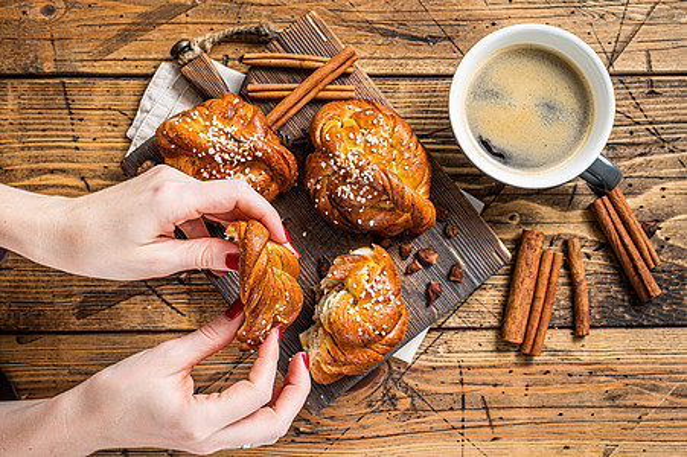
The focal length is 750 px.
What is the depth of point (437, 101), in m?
0.58
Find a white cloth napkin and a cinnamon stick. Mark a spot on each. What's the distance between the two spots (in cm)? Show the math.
White cloth napkin: at (185, 98), depth ≈ 58.0 cm
Cinnamon stick: at (285, 60), depth ≈ 55.4 cm
Gap across the image ≈ 8.3 cm
Depth gap = 58.0 − 55.4 = 2.6 cm
Distance = √(gap across the image² + depth gap²) = √(8.3² + 2.6²) = 8.7 cm
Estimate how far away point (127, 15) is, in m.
0.59
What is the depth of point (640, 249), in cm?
58.2
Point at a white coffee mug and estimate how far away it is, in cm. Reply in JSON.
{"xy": [599, 121], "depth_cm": 52.1}
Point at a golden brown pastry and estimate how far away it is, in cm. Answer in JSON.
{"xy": [227, 145], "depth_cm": 52.3}
